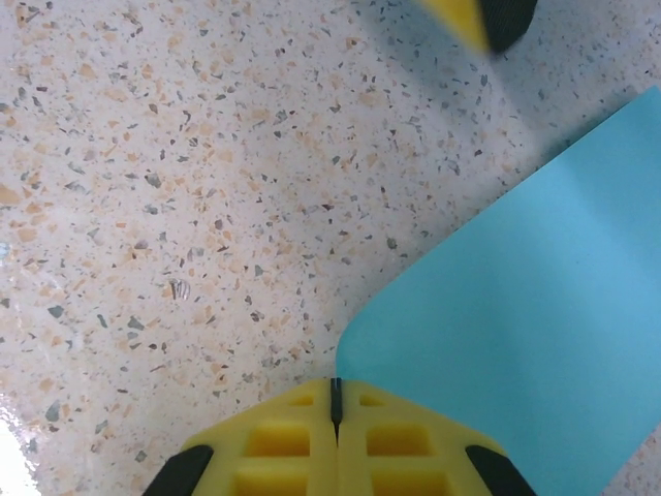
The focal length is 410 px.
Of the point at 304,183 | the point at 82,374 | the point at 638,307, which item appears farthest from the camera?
the point at 638,307

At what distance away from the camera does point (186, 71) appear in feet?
0.379

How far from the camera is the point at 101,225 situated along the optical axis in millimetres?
102

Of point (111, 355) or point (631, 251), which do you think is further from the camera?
point (631, 251)

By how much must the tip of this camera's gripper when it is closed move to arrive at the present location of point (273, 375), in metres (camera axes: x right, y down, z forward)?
(-0.017, -0.001, 0.016)

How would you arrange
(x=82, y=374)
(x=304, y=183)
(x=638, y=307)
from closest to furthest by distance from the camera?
(x=82, y=374), (x=304, y=183), (x=638, y=307)

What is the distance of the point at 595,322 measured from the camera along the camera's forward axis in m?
0.137

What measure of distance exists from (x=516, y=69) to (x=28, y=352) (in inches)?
7.10

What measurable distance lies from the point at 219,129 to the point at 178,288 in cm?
4.6

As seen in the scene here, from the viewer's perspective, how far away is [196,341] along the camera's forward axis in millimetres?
104

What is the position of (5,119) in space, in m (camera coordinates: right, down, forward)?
(-0.081, -0.033, 0.100)

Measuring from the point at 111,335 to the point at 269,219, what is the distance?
5.0 cm

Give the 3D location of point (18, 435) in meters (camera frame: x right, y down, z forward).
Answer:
(-0.071, 0.041, 0.090)

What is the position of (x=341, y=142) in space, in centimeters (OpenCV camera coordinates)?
(0.3, -3.4, 12.6)

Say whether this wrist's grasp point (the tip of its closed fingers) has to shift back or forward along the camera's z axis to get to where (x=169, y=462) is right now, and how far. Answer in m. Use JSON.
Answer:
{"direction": "back", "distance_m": 0.035}

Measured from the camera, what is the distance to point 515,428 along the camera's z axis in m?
0.124

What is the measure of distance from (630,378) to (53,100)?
0.646ft

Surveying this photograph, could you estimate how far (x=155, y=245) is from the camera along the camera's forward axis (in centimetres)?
10.5

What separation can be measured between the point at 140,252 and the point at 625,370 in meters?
0.159

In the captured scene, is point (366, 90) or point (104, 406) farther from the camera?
point (366, 90)

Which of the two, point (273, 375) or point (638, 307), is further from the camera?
point (638, 307)

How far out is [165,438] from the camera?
99mm

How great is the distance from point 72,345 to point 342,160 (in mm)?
88

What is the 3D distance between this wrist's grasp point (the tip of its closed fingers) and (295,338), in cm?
2.5

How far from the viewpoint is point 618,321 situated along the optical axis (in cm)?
14.0

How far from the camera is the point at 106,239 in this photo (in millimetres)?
102

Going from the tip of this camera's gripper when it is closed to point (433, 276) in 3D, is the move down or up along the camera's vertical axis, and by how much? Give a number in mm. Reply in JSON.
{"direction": "up", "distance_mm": 27}
